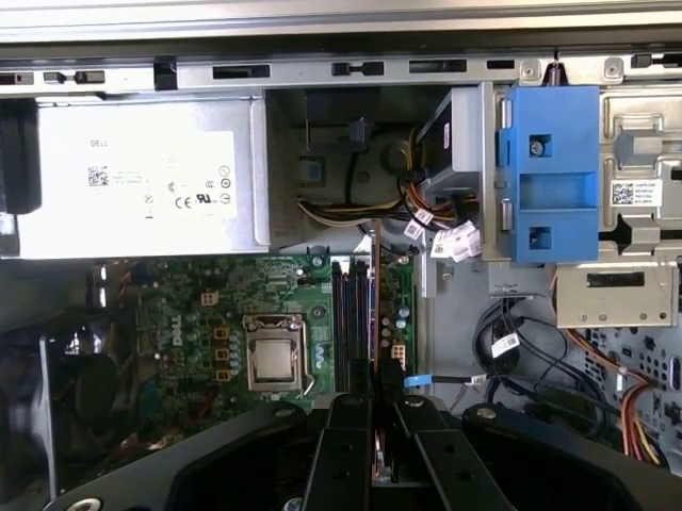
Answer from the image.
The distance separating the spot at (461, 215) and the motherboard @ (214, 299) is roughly 216 millimetres.
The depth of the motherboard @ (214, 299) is 358 millimetres.
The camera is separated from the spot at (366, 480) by 79 millimetres.
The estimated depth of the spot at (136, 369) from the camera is 314 millimetres.
